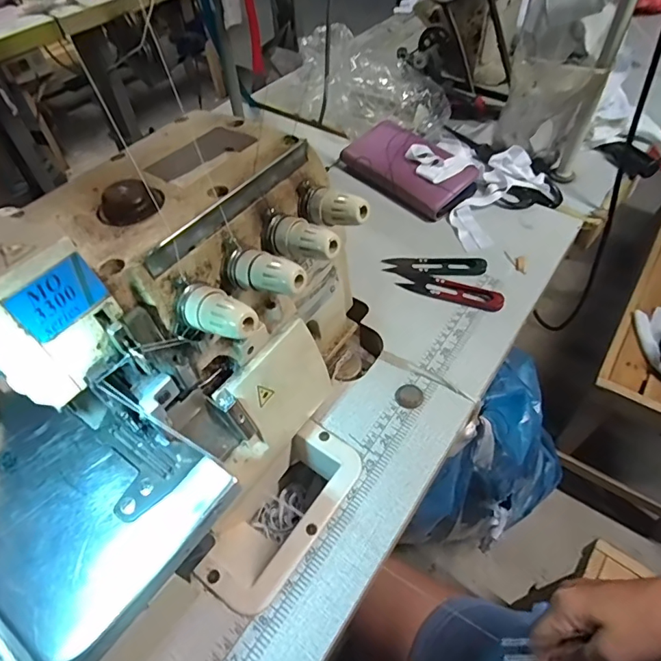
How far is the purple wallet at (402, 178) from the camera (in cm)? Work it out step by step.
Opposite edges: (354, 140), (463, 200)
Actual span ≈ 14.9 cm
Apparent span = sqrt((463 - 354)^2 + (200 - 140)^2) = 124 px
Focal length ≈ 470 px
Distance = focal length * actual span / apparent span = 470 * 14.9 / 124 = 56.5 cm
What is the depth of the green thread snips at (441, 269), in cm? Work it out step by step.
Opposite edges: (383, 269), (486, 269)
Actual span ≈ 10.5 cm
Apparent span = 486 - 383 = 103 px
Distance = focal length * actual span / apparent span = 470 * 10.5 / 103 = 47.9 cm
